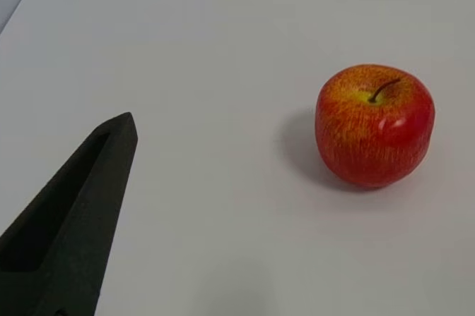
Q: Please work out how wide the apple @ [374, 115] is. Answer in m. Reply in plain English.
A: 0.074 m, roughly.
